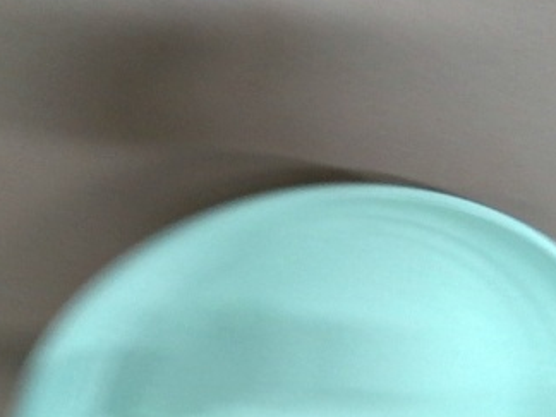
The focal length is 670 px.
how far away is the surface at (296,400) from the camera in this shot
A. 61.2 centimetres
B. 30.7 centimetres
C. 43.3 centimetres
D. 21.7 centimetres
D. 21.7 centimetres
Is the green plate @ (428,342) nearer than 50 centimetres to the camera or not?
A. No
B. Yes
B. Yes
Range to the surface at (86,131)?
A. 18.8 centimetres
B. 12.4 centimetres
A. 18.8 centimetres
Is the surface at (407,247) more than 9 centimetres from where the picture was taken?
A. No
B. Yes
B. Yes
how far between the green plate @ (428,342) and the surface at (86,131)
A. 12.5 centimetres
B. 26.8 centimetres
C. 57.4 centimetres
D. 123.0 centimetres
A. 12.5 centimetres
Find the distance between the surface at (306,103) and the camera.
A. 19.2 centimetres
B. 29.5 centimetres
A. 19.2 centimetres
